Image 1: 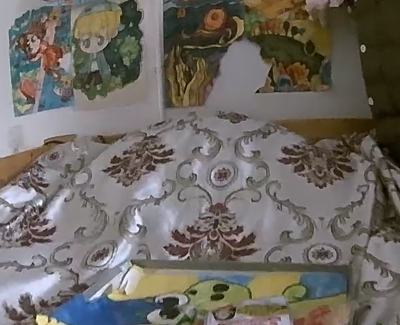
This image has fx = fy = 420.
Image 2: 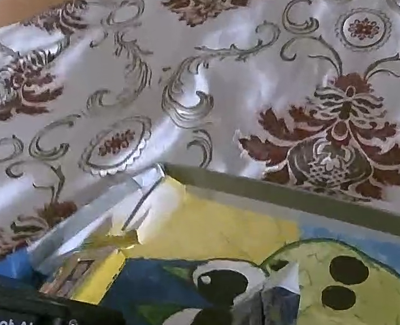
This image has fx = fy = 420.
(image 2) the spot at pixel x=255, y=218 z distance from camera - 0.296 metres
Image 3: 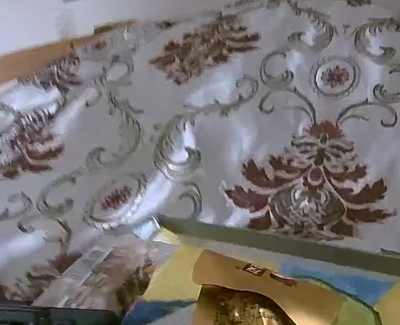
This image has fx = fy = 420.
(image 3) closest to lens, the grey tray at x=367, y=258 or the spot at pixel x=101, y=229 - The grey tray at x=367, y=258
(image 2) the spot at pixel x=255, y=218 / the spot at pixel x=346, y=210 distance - 0.065 metres
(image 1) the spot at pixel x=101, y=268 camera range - 0.682 metres
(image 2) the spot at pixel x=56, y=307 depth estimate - 0.135 metres
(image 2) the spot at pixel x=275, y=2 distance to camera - 0.499 metres
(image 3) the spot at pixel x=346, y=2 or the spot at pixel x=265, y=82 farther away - The spot at pixel x=346, y=2
